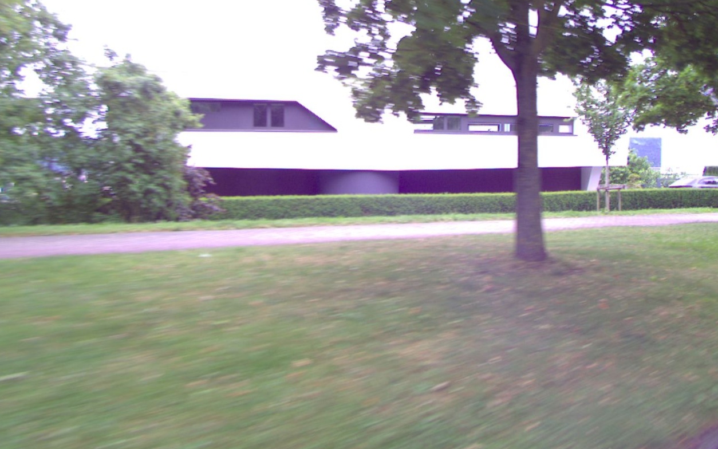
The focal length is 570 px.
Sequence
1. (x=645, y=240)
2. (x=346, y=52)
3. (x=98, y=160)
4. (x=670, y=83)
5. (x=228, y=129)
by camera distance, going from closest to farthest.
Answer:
(x=346, y=52), (x=645, y=240), (x=670, y=83), (x=98, y=160), (x=228, y=129)

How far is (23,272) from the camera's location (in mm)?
6546

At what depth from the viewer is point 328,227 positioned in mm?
12671

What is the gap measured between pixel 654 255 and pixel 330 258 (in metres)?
4.44

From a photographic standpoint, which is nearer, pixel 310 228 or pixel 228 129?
pixel 310 228

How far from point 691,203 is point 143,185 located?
74.3ft

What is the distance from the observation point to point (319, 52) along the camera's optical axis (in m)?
6.38

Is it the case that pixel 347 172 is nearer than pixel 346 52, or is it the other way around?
pixel 346 52

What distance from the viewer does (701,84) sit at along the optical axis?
14645mm

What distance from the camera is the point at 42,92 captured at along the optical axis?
1589 cm

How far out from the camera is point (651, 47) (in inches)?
281

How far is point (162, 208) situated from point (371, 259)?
444 inches

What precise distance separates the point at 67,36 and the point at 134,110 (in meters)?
2.52

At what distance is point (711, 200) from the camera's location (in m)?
24.3

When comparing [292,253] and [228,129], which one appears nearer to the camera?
[292,253]

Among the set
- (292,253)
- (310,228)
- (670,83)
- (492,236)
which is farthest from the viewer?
(670,83)

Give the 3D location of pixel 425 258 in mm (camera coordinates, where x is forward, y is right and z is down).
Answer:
(7184, 839, 411)

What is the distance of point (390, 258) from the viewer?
7147mm

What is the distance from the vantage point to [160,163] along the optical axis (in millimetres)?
16163

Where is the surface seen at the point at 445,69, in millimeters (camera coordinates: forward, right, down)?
(8455, 1328, -2276)

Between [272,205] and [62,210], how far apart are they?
7812 millimetres

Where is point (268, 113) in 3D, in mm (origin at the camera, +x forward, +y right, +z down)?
(28249, -4494, -5365)

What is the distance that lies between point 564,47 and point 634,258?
9.35ft
